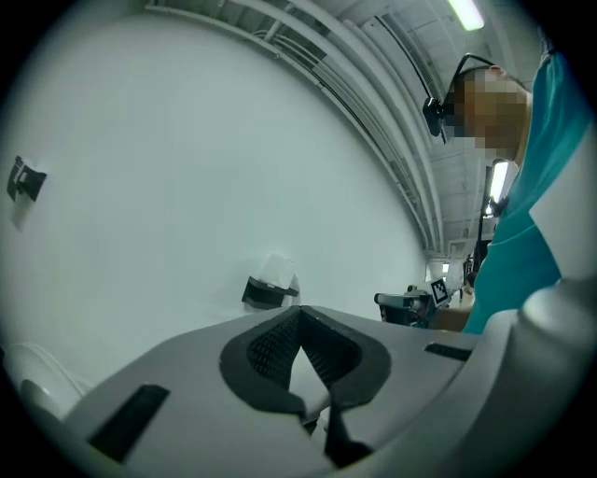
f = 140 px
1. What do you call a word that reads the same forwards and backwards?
A palindrome.
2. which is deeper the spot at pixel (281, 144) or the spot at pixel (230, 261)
the spot at pixel (281, 144)
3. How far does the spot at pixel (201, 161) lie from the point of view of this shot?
~40.5 cm
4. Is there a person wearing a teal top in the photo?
Yes, on the right.
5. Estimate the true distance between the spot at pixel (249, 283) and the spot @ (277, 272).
~11.4 cm
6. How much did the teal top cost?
Can't tell from the photo.
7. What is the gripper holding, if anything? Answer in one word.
Nothing
